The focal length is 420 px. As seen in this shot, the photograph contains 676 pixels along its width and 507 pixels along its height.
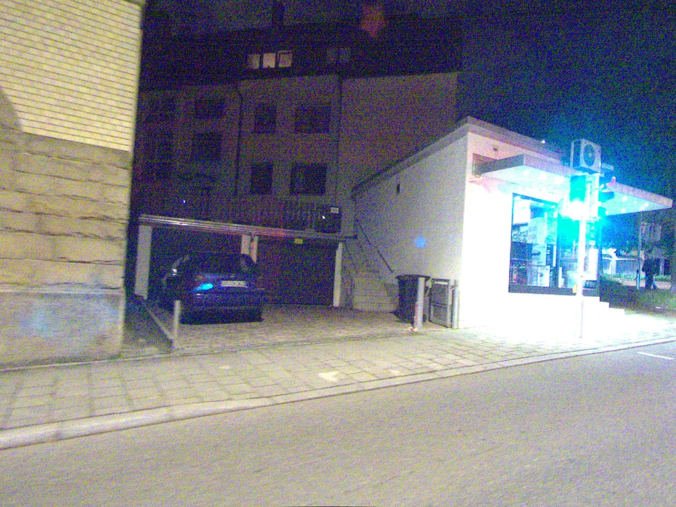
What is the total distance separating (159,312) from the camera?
8.97m

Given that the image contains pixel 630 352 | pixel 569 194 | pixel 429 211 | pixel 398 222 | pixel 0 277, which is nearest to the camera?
pixel 0 277

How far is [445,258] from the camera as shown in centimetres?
938

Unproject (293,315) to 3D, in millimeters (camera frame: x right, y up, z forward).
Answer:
(-1019, -1345, 9378)

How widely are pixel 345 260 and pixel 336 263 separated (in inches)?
37.1

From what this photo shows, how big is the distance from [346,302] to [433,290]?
381 cm

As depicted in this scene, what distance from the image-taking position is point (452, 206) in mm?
9220

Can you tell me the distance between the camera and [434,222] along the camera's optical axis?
10.0 metres

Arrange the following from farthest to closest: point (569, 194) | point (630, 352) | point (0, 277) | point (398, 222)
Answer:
point (398, 222), point (569, 194), point (630, 352), point (0, 277)

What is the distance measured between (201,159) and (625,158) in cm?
1697

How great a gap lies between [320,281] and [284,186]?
21.5 feet

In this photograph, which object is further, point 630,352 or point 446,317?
point 446,317

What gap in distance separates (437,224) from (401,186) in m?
2.59

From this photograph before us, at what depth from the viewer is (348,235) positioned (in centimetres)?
1608

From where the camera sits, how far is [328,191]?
1810 cm

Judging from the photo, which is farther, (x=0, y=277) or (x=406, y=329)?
(x=406, y=329)

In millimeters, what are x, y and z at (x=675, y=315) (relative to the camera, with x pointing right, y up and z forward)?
(9171, -1622, 11423)

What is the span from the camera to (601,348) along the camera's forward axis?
7332mm

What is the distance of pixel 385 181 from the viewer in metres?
13.4

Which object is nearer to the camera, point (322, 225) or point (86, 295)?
point (86, 295)

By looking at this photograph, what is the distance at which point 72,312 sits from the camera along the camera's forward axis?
515 cm

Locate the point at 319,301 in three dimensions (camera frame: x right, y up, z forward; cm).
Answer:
(-61, -151, 1374)

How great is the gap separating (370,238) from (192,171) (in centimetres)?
977
